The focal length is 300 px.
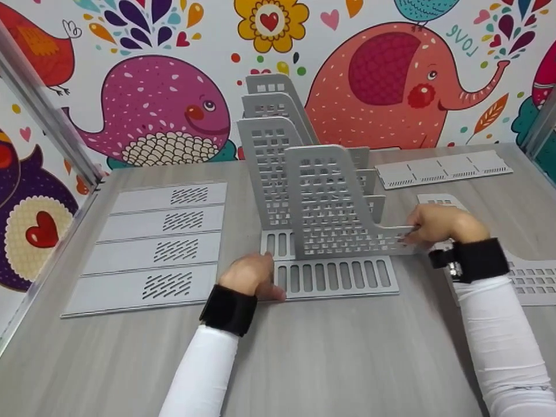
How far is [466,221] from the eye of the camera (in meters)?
0.421

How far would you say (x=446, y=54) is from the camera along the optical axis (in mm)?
624

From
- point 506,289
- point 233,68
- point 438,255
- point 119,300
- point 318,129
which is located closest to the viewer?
point 506,289

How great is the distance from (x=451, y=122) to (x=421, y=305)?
49.9cm

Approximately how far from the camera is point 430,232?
463mm

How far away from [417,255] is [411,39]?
1.474ft

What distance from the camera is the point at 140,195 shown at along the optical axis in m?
0.769

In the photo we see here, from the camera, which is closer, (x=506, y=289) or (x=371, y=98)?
(x=506, y=289)

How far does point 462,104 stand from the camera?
0.701 m

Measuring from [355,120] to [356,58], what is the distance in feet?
0.496

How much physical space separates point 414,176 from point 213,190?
498 mm

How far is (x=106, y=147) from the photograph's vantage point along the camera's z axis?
823 mm

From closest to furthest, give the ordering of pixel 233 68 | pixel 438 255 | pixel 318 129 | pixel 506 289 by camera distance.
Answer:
pixel 506 289 < pixel 438 255 < pixel 233 68 < pixel 318 129

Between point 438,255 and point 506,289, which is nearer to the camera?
point 506,289

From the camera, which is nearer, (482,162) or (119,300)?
(119,300)

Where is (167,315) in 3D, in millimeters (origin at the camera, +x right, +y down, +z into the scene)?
(-193, 188, 555)

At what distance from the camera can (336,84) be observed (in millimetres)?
680

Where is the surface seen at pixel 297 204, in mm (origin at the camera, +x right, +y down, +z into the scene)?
(32, -6, 480)

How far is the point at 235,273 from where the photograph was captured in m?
0.447

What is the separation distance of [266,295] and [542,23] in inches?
30.51

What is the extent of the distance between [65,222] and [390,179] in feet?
2.663

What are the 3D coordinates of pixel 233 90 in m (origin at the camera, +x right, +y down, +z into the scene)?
(-0.100, -0.269, 0.695)

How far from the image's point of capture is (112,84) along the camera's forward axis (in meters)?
0.700
